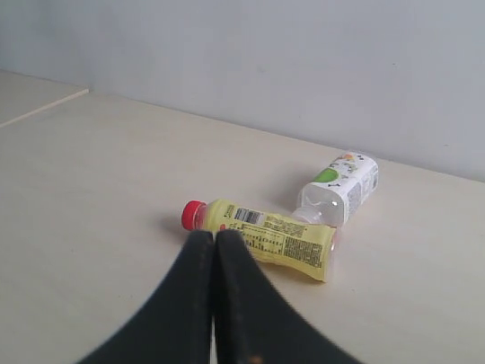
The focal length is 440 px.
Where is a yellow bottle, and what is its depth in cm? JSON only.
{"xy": [279, 240], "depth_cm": 51.5}
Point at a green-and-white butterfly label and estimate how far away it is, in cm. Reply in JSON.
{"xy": [351, 175], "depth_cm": 60.9}
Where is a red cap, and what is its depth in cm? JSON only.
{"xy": [188, 217], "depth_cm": 57.8}
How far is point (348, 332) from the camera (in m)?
0.460
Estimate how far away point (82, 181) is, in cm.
75.3
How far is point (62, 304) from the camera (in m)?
0.514
